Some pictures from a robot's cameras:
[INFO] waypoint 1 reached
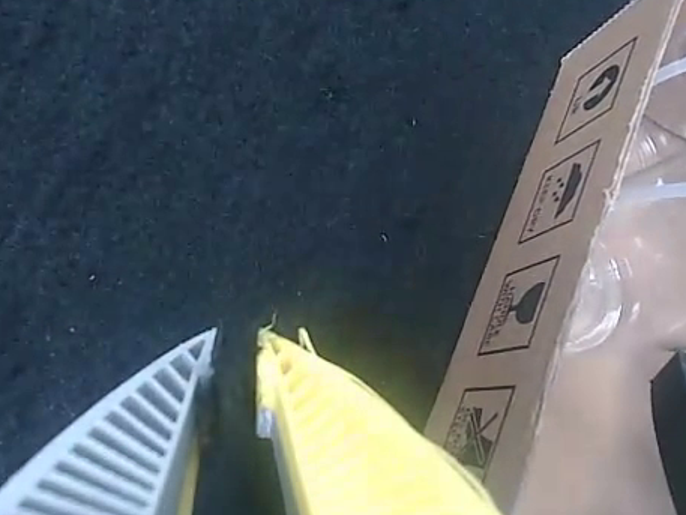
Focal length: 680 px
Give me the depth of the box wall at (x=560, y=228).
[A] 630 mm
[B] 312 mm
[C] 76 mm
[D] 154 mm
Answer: D
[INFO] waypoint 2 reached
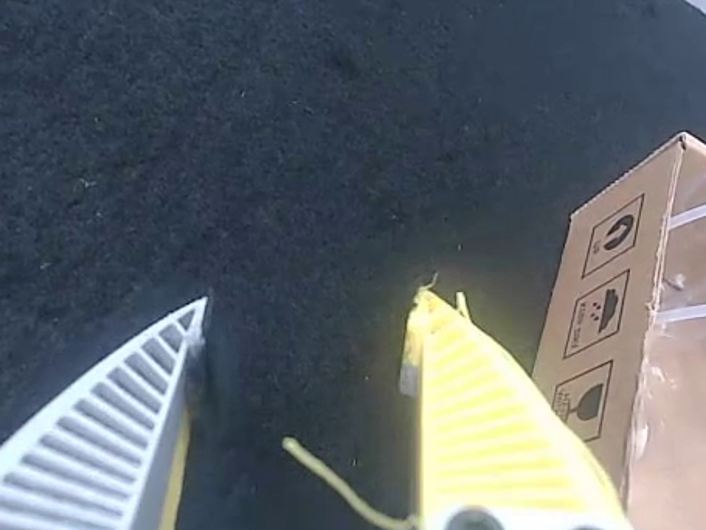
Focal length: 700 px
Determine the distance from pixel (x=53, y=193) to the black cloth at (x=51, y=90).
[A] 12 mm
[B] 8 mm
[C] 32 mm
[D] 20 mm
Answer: C
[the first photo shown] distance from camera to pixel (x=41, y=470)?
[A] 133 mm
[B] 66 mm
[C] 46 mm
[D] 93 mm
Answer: D
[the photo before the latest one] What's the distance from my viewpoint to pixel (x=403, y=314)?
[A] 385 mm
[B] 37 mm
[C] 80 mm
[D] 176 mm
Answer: D
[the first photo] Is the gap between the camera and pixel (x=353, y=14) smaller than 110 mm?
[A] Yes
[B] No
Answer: B
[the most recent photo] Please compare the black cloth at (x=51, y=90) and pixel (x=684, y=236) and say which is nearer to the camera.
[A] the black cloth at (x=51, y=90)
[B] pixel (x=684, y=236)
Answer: A
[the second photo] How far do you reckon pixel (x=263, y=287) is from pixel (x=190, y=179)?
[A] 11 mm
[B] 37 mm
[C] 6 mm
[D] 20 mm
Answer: B
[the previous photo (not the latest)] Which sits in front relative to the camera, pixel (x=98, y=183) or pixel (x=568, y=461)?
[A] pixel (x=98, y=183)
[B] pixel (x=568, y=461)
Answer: A
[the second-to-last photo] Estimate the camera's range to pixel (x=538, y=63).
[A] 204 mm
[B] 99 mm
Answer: A
